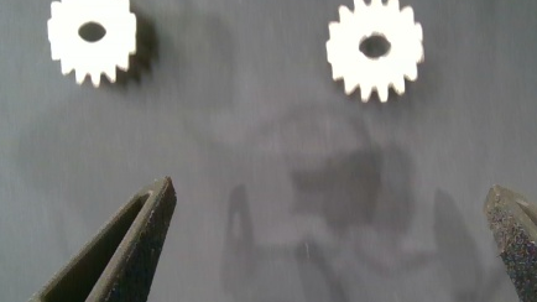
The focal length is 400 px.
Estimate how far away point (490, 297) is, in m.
0.209
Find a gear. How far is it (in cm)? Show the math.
Location: (375, 43)
Edge pixels: (327, 46), (422, 46)
Size in pixels = 422 - 327 = 95 px
Real size ≈ 4.2 cm
Distance = focal length × real size / size in pixels = 400 × 4.2 / 95 = 17.7 cm
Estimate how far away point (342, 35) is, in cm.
17.5
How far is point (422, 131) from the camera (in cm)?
20.2
